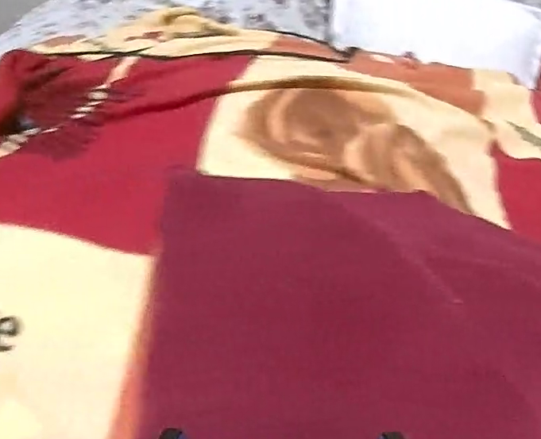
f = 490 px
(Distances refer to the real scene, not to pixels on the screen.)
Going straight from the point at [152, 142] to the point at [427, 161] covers 20.7 centimeters.
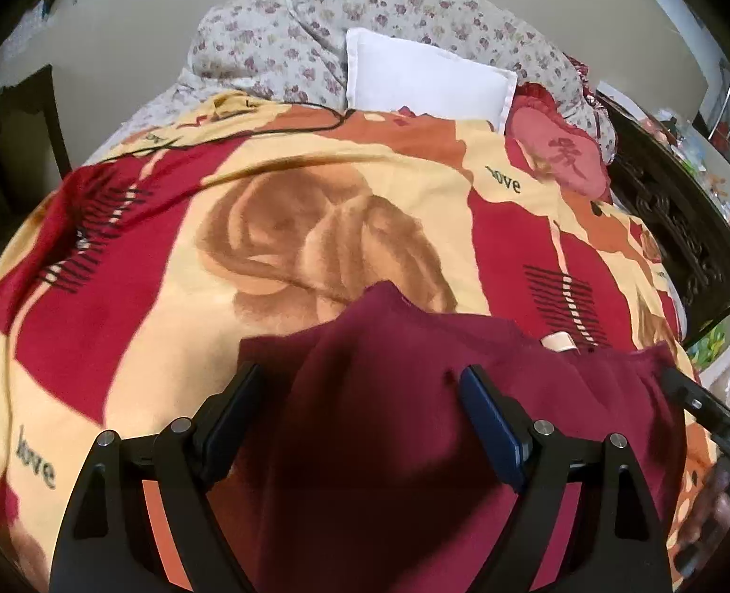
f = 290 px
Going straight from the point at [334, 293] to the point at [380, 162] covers 13.0 centimeters.
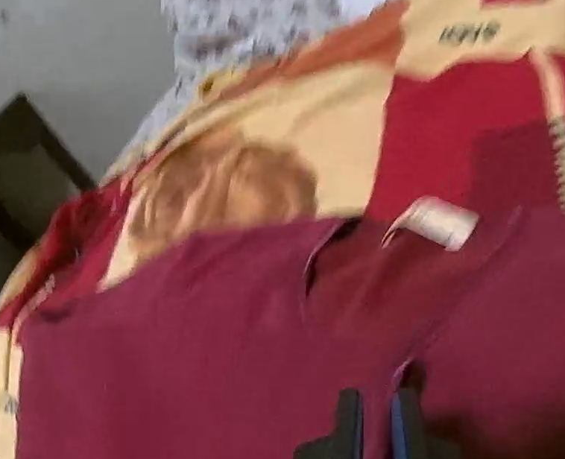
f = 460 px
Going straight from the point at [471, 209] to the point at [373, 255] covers 8.8 centimeters.
